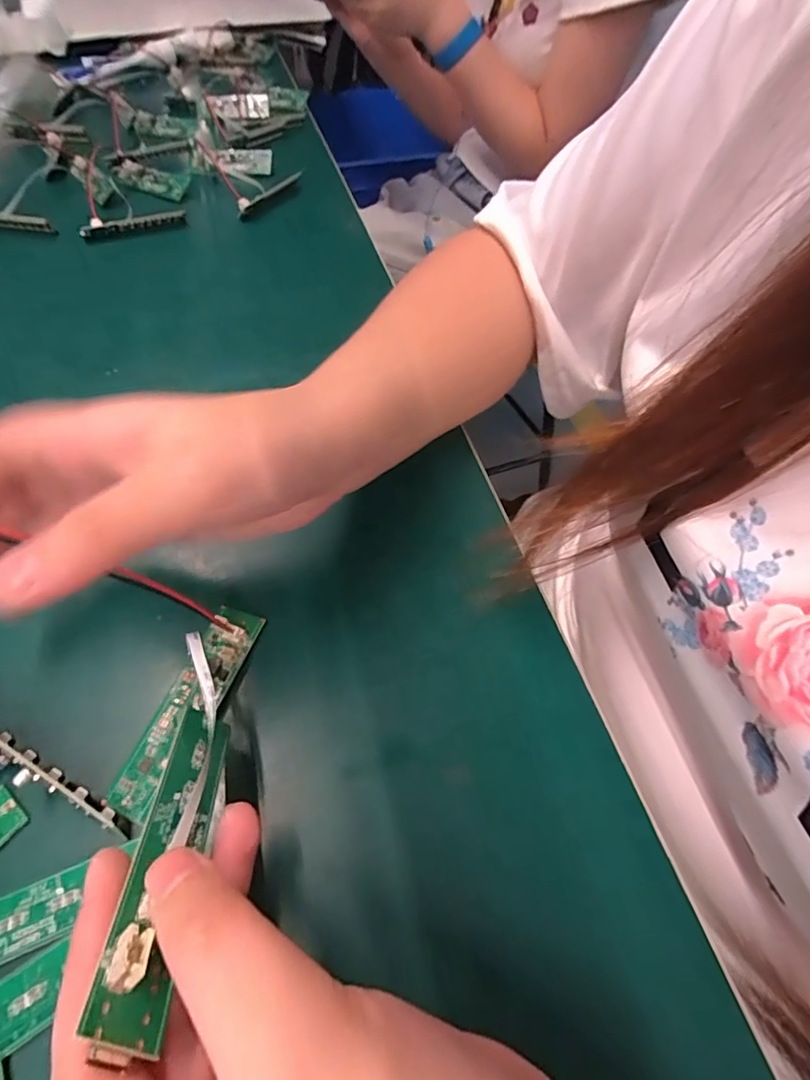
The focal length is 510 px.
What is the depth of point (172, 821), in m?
0.132
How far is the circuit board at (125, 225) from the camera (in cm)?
42.9
